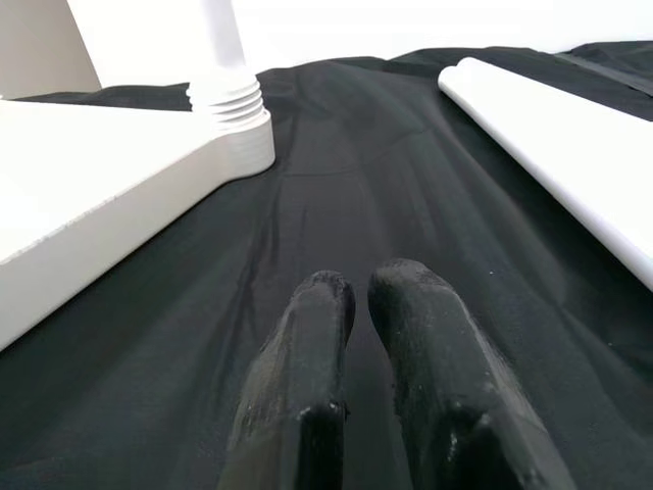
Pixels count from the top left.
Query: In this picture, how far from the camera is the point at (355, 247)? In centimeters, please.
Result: 19.7 centimeters
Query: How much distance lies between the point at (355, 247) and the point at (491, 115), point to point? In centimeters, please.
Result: 15.3 centimeters
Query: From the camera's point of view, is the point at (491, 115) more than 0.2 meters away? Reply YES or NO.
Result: YES
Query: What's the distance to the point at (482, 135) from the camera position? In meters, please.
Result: 0.292 meters
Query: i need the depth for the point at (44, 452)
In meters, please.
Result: 0.127 meters
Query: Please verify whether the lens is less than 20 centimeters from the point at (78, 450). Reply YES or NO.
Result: YES
